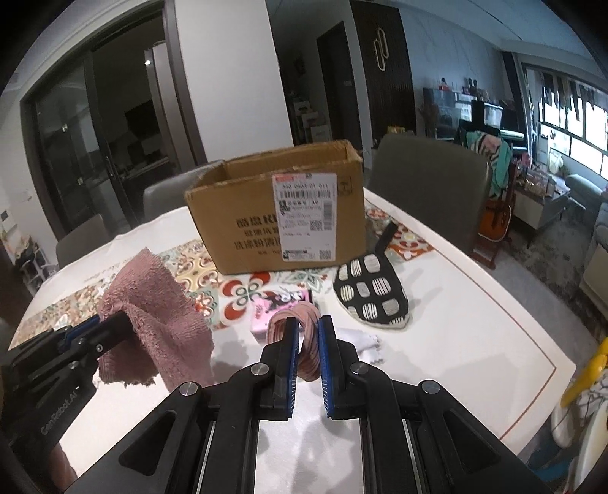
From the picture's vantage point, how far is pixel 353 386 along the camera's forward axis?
0.072 metres

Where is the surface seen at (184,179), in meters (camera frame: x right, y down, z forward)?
(-0.434, -0.292, 0.710)

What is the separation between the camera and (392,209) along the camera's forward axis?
0.438m

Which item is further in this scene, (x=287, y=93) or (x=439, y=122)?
(x=287, y=93)

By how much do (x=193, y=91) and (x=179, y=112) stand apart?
18.8 cm

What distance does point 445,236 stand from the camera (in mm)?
406

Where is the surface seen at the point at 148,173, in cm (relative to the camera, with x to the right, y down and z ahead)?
(-235.7, -131.3, 269.9)

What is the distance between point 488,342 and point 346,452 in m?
0.187

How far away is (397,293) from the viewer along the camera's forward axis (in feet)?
0.720

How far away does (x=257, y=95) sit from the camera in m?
1.189

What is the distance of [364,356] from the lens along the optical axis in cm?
21.3

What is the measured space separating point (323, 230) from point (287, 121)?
138.7 cm

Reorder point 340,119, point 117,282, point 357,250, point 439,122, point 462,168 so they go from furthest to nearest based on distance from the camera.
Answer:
point 340,119 → point 439,122 → point 462,168 → point 357,250 → point 117,282

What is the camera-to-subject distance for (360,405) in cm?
6.4

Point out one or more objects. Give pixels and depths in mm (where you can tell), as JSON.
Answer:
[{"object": "pink packet", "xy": [279, 308]}, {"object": "white scrap", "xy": [361, 342], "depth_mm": 223}, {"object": "elastic band", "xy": [300, 326]}, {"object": "cloth", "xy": [151, 315]}, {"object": "black-and-white checked oven mitt", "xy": [370, 294], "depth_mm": 233}, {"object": "box", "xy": [281, 212], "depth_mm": 281}]

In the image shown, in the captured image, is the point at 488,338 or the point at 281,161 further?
the point at 281,161

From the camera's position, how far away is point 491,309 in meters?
0.222

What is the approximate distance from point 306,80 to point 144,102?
264.9cm
